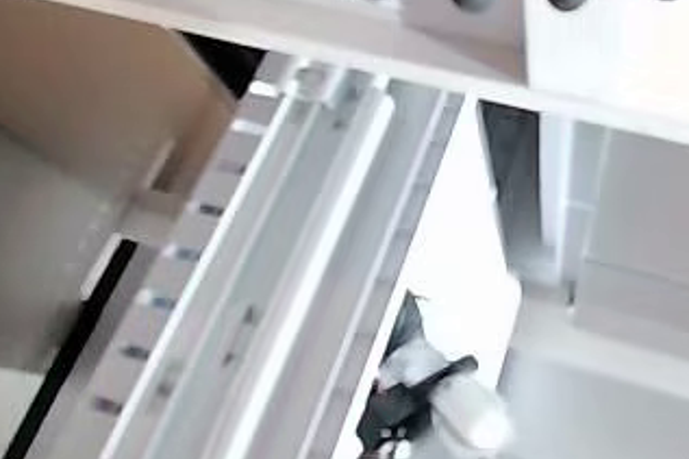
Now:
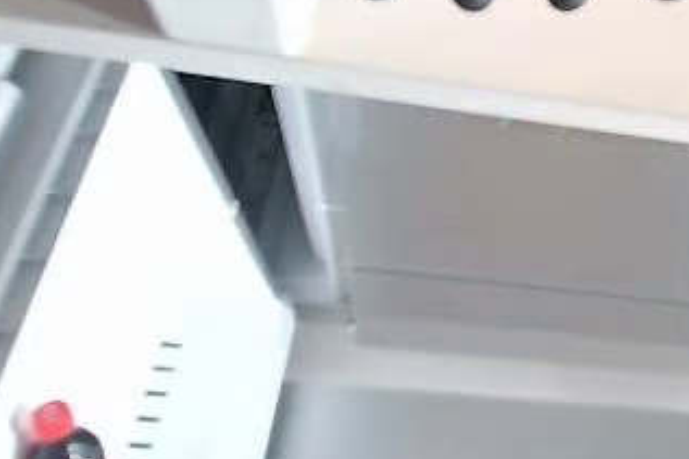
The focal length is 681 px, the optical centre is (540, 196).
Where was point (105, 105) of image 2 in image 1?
[450, 121]
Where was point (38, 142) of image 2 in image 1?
[406, 143]
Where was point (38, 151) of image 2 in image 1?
[406, 150]
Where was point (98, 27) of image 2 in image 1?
[486, 78]
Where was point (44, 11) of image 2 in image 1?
[452, 65]
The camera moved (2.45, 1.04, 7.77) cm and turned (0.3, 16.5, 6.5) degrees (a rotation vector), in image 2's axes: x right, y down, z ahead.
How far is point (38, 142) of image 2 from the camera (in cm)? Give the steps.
Same point in image 1: (406, 143)
Lens distortion: too large to triangulate
Estimated depth ≈ 33.4 cm
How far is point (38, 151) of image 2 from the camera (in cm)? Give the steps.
Same point in image 1: (406, 150)
Lens distortion: too large to triangulate
Estimated depth ≈ 33.1 cm
